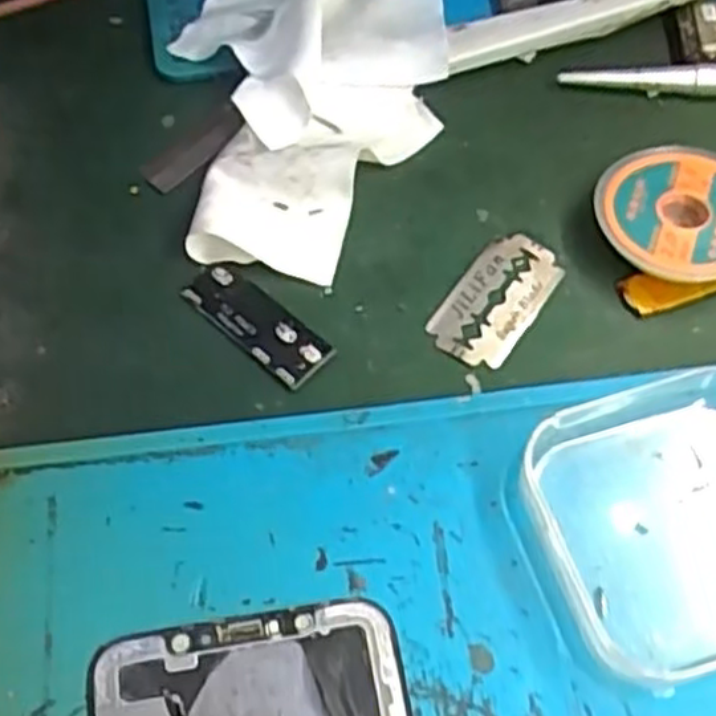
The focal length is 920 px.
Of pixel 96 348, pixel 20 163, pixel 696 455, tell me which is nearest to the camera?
pixel 696 455

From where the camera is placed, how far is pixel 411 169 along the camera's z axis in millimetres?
269

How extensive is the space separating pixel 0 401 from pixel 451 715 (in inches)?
5.29

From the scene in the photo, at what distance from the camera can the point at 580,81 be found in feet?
0.917

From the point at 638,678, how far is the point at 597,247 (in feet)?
0.375

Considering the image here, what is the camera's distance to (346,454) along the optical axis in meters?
0.220

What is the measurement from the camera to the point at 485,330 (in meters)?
0.240

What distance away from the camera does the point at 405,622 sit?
0.656ft

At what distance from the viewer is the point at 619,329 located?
243 millimetres

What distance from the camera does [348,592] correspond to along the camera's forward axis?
0.203 metres

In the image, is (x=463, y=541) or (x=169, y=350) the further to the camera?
(x=169, y=350)

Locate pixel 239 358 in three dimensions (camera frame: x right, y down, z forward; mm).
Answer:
(-31, 0, 236)

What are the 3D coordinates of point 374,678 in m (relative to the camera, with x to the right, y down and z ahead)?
(0.004, 0.068, 0.192)

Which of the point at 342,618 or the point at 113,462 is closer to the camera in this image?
the point at 342,618

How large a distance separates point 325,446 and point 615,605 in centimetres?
7.5

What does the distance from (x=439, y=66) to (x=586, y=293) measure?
0.079 m

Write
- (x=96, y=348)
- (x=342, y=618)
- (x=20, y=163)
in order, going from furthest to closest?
(x=20, y=163) → (x=96, y=348) → (x=342, y=618)

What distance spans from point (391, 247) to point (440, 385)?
0.150 feet

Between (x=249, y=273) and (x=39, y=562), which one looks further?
(x=249, y=273)

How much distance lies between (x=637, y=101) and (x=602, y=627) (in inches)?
6.23

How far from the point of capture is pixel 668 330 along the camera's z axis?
24.1 centimetres

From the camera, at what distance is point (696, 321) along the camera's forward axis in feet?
0.794

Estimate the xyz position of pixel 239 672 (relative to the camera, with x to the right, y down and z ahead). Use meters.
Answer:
(-0.025, 0.068, 0.193)
